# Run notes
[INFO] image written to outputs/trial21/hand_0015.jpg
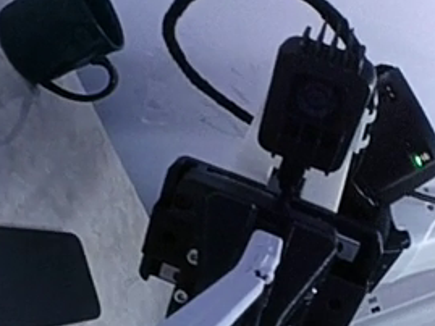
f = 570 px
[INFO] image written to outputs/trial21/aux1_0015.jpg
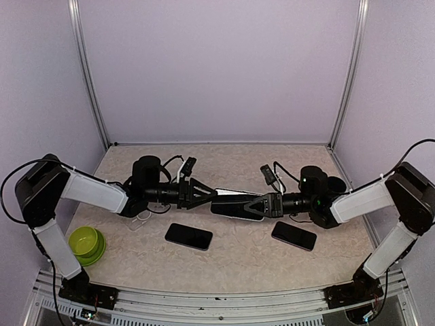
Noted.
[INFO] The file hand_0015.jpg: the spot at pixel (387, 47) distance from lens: 26.2 in
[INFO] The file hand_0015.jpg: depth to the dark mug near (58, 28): 18.1 in
